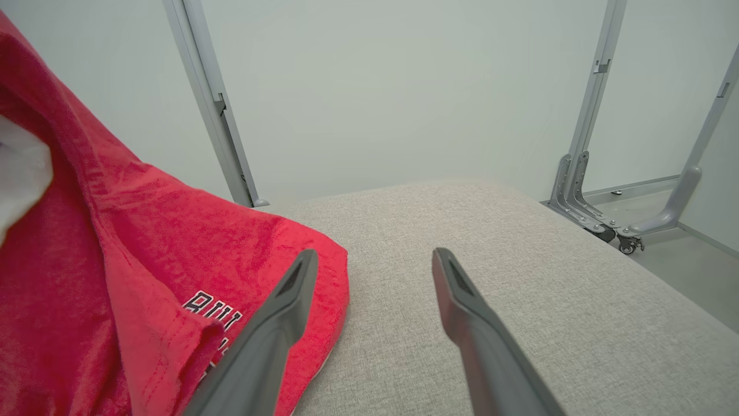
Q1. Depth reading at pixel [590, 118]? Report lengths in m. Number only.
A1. 0.809

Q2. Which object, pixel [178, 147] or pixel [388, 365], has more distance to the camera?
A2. pixel [178, 147]

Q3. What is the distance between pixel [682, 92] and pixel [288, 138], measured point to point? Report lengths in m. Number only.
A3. 1.199

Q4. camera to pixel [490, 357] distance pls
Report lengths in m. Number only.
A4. 0.067

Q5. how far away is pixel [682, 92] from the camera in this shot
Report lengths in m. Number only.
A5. 0.830

